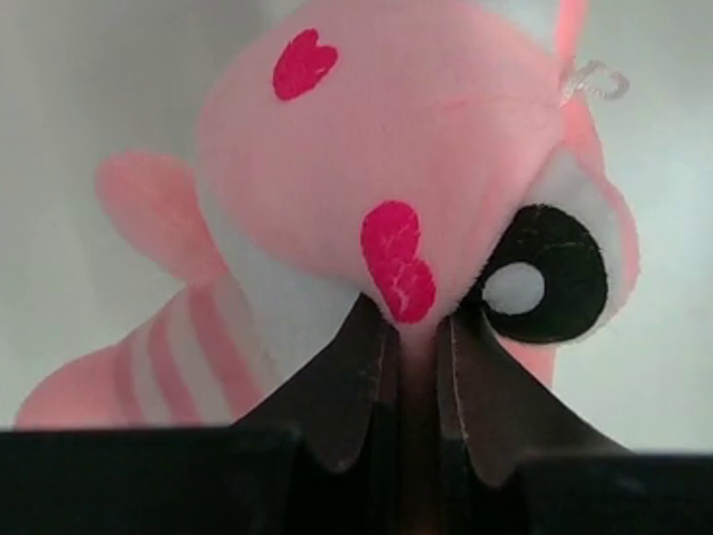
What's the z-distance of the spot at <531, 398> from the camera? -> Somewhere near 9 cm.
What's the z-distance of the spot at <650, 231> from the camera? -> Somewhere near 32 cm.
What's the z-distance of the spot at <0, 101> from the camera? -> Somewhere near 31 cm.
